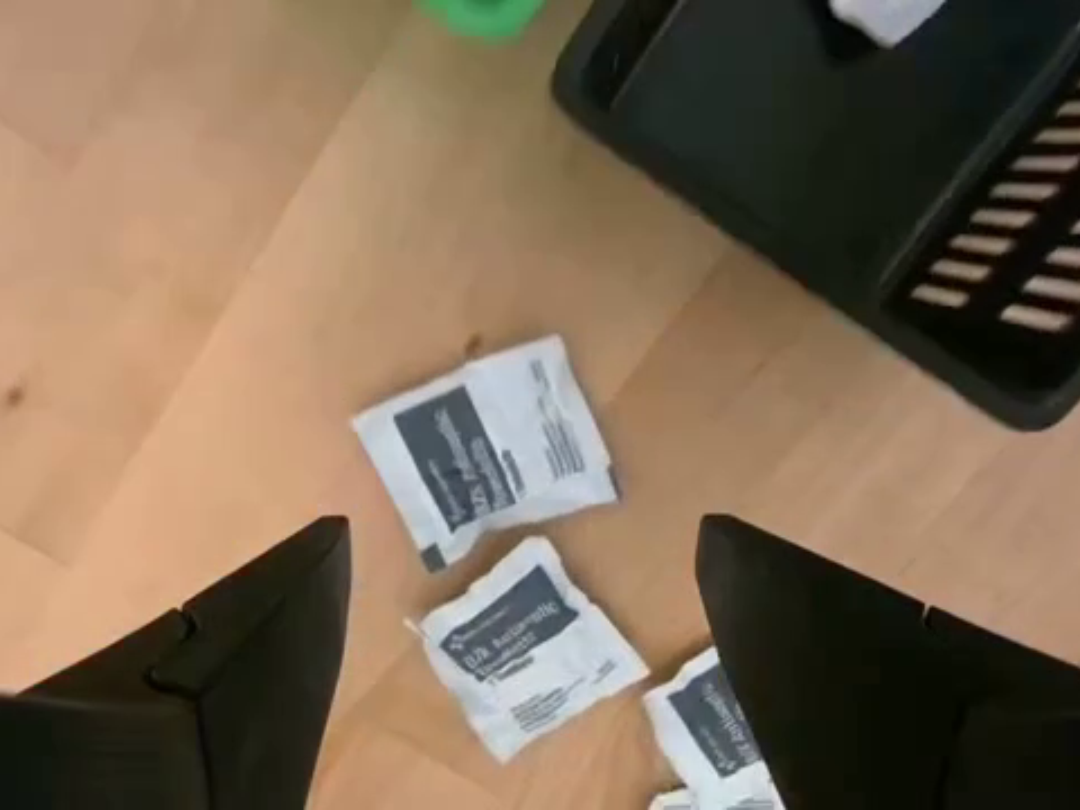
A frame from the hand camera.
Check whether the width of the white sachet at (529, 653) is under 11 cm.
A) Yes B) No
A) Yes
